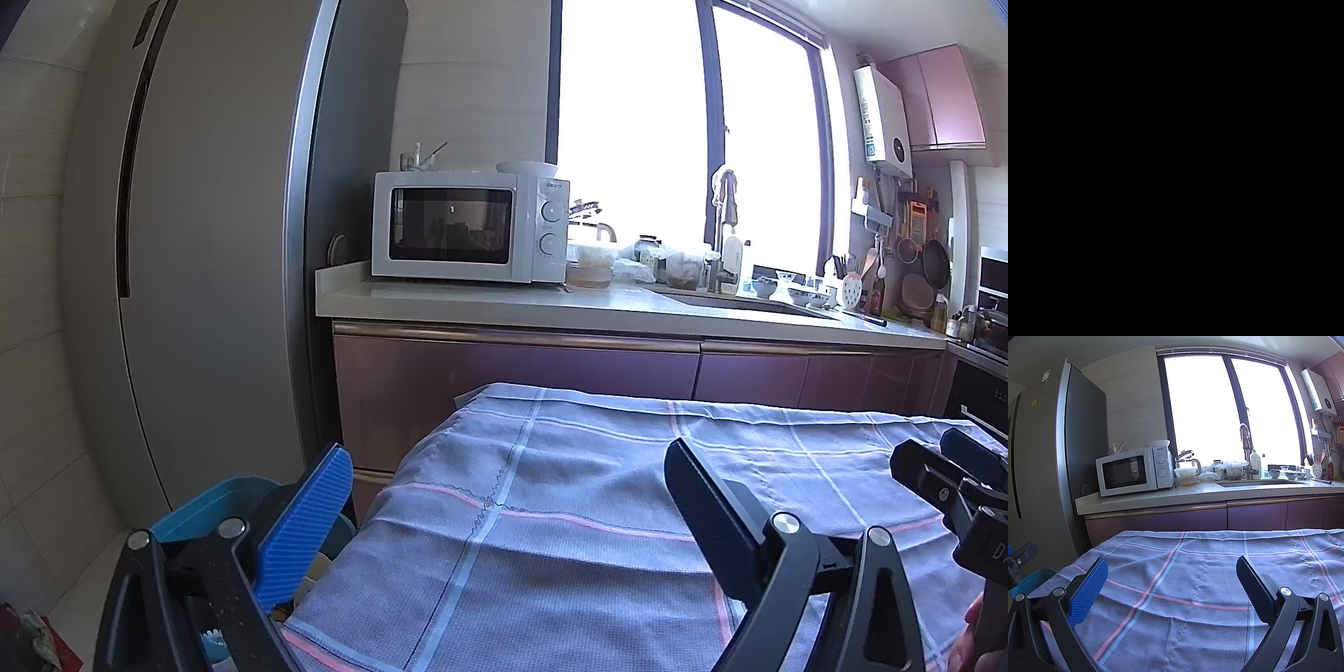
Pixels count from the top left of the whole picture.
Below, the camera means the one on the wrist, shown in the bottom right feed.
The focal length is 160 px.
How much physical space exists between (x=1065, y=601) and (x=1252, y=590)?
0.339ft

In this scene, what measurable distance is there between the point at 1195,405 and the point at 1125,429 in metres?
0.66

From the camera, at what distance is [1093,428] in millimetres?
949

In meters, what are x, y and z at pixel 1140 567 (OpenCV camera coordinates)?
(-0.074, 0.134, 0.309)

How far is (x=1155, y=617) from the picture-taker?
0.18 m

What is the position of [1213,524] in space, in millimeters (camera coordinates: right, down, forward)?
(175, 96, 713)

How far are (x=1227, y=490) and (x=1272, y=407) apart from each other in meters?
1.30

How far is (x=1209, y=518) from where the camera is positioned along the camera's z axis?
2.321 ft

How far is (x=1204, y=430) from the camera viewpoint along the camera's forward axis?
1280 mm

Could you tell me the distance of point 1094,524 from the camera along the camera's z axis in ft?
2.46

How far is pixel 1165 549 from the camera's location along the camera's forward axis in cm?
38.7

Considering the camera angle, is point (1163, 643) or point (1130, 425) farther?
point (1130, 425)

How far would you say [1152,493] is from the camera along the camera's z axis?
0.85 m

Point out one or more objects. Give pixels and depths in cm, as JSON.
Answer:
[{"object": "checked cloth", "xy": [1222, 568], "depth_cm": 28.5}]

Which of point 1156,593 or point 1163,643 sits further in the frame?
point 1156,593

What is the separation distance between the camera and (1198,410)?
4.079 ft

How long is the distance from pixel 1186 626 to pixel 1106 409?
1545mm

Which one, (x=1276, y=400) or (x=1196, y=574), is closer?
(x=1196, y=574)
